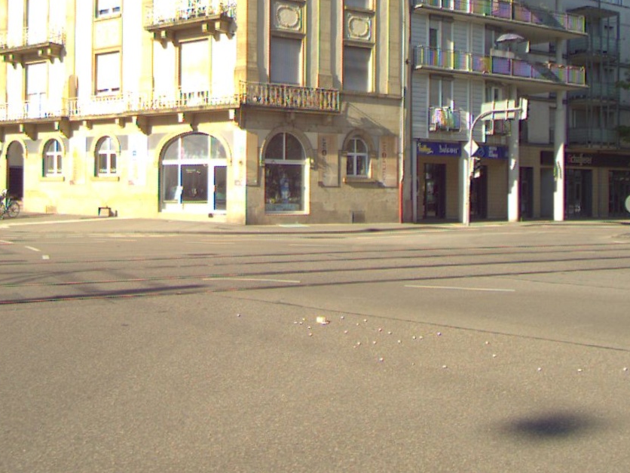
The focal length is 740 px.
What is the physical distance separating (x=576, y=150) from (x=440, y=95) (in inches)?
667

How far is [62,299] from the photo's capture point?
795cm

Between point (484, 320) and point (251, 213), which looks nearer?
point (484, 320)

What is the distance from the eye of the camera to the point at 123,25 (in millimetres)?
32647

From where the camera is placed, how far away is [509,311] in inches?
338

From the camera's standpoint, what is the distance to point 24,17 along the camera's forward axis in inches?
1412

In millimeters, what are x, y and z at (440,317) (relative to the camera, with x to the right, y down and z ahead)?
(1263, 794, 8159)

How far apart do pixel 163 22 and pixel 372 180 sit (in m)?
11.6

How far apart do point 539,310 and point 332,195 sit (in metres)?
24.6

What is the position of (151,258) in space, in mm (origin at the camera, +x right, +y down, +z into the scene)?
(-2801, 374, 12556)

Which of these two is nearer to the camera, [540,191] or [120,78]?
[120,78]

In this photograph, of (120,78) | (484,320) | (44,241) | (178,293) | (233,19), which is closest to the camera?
(484,320)

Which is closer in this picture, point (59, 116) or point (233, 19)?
point (233, 19)

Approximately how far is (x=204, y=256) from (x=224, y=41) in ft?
61.3

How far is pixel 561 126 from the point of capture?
50.0 m

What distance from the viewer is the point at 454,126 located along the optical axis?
38.2 metres

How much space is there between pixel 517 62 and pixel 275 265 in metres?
31.2

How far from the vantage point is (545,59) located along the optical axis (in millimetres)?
41347

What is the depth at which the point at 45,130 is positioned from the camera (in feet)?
115

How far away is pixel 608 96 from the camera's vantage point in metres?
50.8

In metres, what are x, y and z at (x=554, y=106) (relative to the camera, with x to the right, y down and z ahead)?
(12.91, -6.93, 43.17)

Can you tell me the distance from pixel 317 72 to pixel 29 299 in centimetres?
2552

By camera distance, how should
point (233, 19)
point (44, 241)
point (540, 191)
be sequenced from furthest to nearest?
point (540, 191) > point (233, 19) > point (44, 241)
